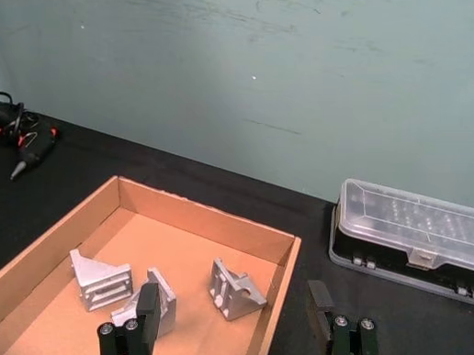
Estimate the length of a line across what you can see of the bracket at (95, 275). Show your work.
True size ≈ 4.0 cm
Endpoints: (77, 281), (129, 267)
Size in the image = √((129 - 77)² + (281 - 267)²) = 54 px
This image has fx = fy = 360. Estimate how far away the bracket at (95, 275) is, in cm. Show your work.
Depth = focal length · true size / size in the image = 360 · 4.0 / 54 = 26.7 cm
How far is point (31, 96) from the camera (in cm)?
97.7
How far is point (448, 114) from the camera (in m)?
0.589
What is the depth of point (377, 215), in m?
0.356
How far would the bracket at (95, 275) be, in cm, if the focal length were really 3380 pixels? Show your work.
Depth = focal length · true size / size in the image = 3380 · 4.0 / 54 = 250.4 cm
